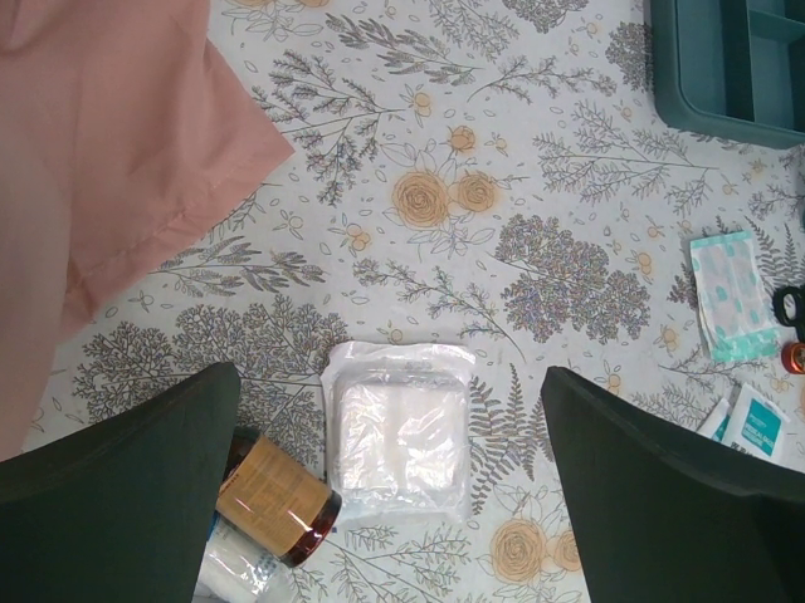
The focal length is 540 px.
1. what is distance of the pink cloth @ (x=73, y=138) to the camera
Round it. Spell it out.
Twenty-eight centimetres
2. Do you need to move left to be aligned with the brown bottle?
Yes
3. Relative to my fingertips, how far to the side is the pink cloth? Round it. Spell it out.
Seventeen centimetres left
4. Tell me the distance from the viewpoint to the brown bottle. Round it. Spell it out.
Twenty-seven centimetres
